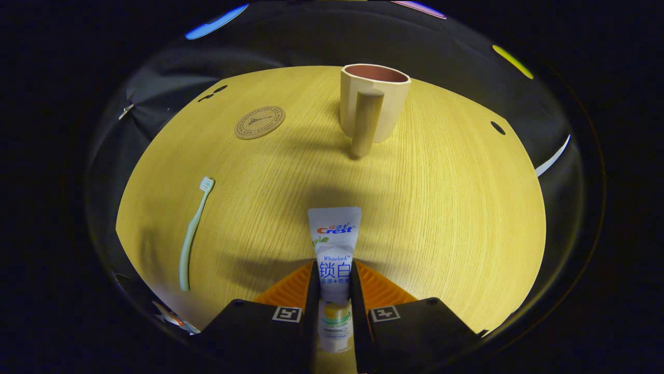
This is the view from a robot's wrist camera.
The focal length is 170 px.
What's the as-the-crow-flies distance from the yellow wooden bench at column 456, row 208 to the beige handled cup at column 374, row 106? 16.0 cm.
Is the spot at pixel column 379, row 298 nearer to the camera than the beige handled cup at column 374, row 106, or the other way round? The spot at pixel column 379, row 298.
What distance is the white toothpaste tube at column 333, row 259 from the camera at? 12.3 cm.
